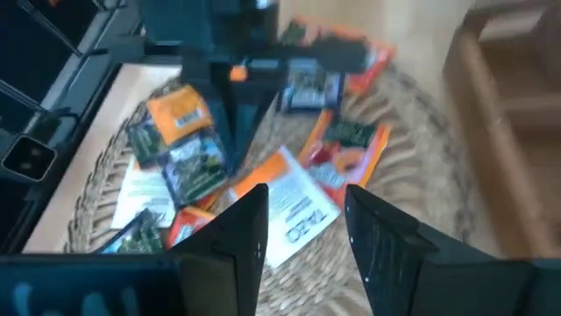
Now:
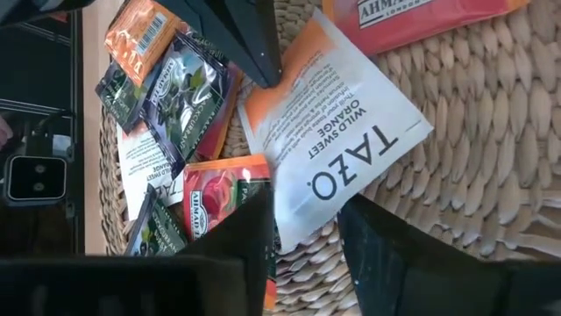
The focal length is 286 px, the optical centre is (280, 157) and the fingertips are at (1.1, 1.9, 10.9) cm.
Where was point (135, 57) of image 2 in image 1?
[171, 126]
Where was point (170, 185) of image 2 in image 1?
[160, 214]
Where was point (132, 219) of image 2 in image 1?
[114, 228]
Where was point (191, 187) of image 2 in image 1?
[184, 222]
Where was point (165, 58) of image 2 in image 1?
[192, 136]
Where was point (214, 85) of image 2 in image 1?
[223, 169]
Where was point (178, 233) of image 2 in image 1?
[160, 247]
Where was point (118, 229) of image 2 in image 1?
[87, 232]
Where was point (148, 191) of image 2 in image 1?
[143, 213]
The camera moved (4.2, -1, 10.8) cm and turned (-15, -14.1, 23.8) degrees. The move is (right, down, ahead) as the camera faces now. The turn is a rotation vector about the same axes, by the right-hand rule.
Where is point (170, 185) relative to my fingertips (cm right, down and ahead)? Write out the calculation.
In image 1: (160, 214)
Lens distortion: small
Without the rotation = (160, 214) rotated by (15, 14.1, -23.8) degrees = (252, 165)
Disparity in x = 252 − 170 = 82 px
Pixels from centre = 252 − 280 = -28 px
Depth = (focal length × move right − pixels from centre × move ahead) / disparity = (286 × 4.2 − (-28) × 10.8) / 82 = (1201.2 − (-302.4)) / 82 = 1503.6 / 82 = 18.3 cm
Right of the camera = (x − centre x) × depth / focal length = (170 − 280) × 18.3 / 286 = -7.0 cm
Down from the camera = (y − centre y) × depth / focal length = (185 − 157) × 18.3 / 286 = 1.8 cm
From the fingertips = (right, down, depth) − fingertips = (-7.0, 1.8, 18.3) − (1.1, 1.9, 10.9) = (-8.1, -0.1, 7.4) cm
Would the fingertips close on that exact spot? no
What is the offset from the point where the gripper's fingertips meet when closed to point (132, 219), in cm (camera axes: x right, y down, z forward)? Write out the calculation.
In image 1: (114, 228)
Lens distortion: small
Without the rotation = (114, 228) rotated by (15, 14.1, -23.8) degrees = (224, 190)
Disparity in x = 224 − 132 = 92 px
Pixels from centre = 224 − 280 = -56 px
Depth = (focal length × move right − pixels from centre × move ahead) / disparity = (286 × 4.2 − (-56) × 10.8) / 92 = (1201.2 − (-604.8)) / 92 = 1806 / 92 = 19.6 cm
Right of the camera = (x − centre x) × depth / focal length = (132 − 280) × 19.6 / 286 = -10.1 cm
Down from the camera = (y − centre y) × depth / focal length = (219 − 157) × 19.6 / 286 = 4.2 cm
From the fingertips = (right, down, depth) − fingertips = (-10.1, 4.2, 19.6) − (1.1, 1.9, 10.9) = (-11.2, 2.3, 8.7) cm
Would the fingertips close on that exact spot? no
